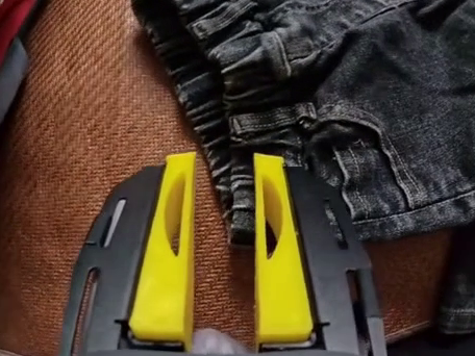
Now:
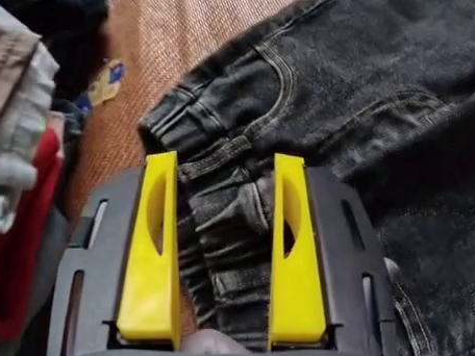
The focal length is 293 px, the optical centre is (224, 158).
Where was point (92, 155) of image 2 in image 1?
[64, 1]
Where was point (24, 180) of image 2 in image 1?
out of view
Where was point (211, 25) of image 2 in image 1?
out of view
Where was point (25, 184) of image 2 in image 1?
out of view
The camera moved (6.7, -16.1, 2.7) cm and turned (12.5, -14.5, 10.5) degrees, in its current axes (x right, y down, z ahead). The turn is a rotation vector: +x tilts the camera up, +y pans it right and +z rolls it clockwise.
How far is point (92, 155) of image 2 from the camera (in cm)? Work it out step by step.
Match in image 1: (64, 1)
Lens distortion: too large to triangulate
Estimated depth ≈ 69.6 cm
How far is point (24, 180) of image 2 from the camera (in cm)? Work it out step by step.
Match in image 1: out of view, so can't triangulate
Estimated depth ≈ 36.7 cm
